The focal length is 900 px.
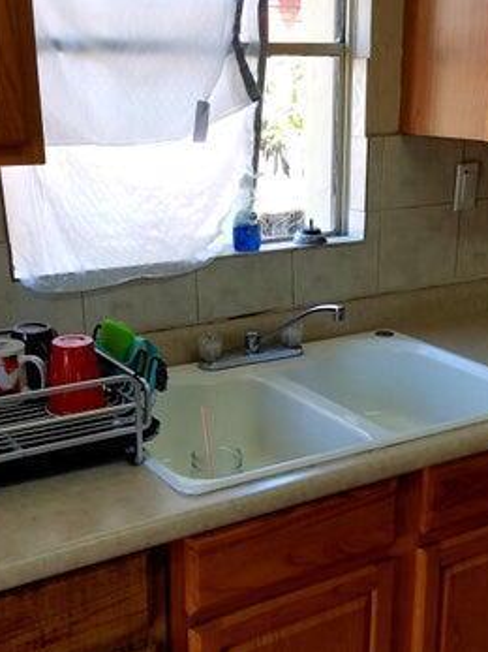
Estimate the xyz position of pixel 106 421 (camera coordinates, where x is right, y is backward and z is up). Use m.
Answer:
(-0.21, -1.36, -0.14)

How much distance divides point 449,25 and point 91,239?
0.85 m

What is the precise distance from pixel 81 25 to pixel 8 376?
66 centimetres

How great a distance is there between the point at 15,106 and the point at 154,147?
50cm

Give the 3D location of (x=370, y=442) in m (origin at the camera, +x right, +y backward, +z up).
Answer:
(0.21, -1.45, -0.19)

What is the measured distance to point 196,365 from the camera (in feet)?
6.06

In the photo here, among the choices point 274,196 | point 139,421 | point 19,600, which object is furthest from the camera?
point 274,196

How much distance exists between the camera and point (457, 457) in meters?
1.50

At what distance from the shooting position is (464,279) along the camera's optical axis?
224 cm

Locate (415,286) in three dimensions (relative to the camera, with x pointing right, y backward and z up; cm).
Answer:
(41, -217, 9)

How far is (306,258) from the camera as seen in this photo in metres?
2.00

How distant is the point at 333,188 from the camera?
2.10 meters

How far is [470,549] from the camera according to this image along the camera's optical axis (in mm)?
1582

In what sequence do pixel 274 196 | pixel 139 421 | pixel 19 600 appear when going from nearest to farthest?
pixel 19 600 → pixel 139 421 → pixel 274 196

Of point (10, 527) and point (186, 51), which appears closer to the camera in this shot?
point (10, 527)

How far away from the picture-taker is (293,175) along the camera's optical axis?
2.07 metres

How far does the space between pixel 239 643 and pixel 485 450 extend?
21.1 inches

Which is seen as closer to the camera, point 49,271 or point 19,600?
point 19,600

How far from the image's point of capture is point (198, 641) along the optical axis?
1307mm

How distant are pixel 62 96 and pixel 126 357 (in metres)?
0.50

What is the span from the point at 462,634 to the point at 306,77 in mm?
1220

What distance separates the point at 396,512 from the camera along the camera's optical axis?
148cm

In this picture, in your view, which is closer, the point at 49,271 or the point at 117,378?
the point at 117,378
